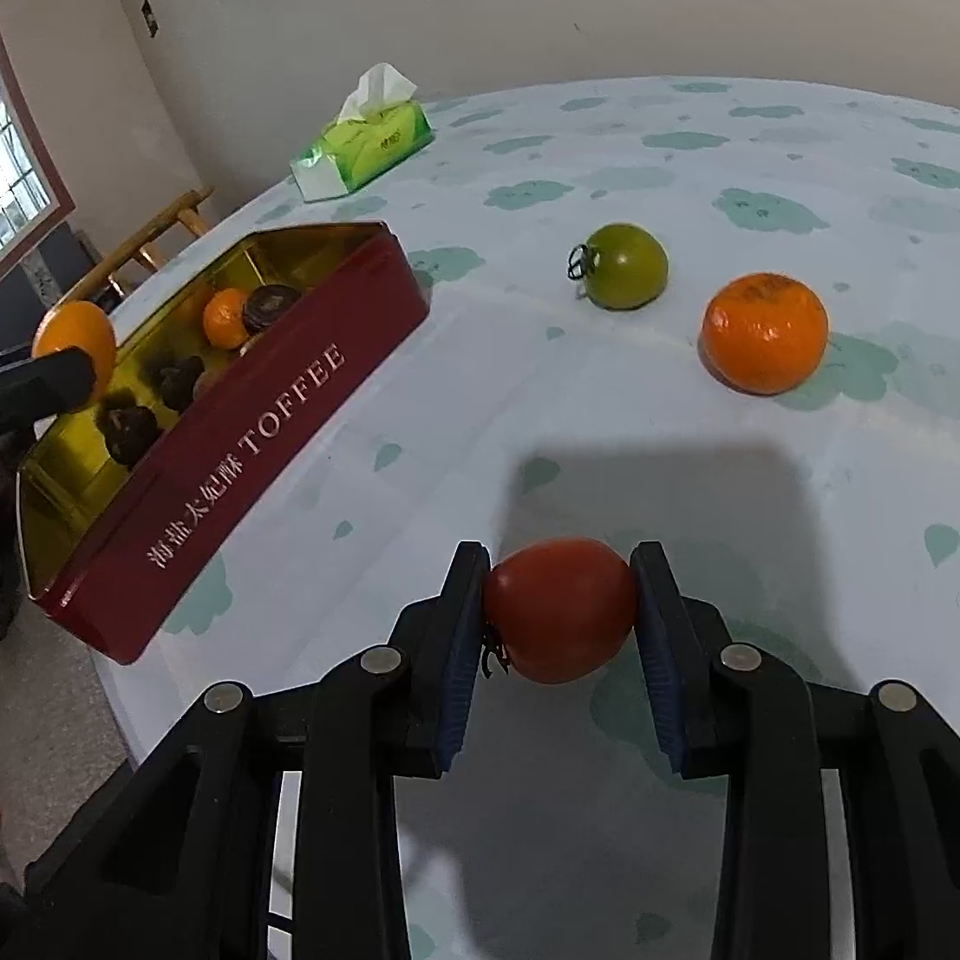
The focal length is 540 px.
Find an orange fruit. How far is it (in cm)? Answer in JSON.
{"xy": [761, 328], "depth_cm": 15.4}
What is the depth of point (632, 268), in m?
0.201
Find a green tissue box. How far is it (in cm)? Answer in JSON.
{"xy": [347, 155], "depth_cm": 44.7}
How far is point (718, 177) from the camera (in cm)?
29.7
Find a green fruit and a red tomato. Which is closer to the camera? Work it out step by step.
Green fruit: at (622, 264), depth ≈ 20.1 cm
Red tomato: at (559, 601), depth ≈ 10.2 cm
Depths: 10.2 < 20.1
Answer: red tomato
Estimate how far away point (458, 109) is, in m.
0.635
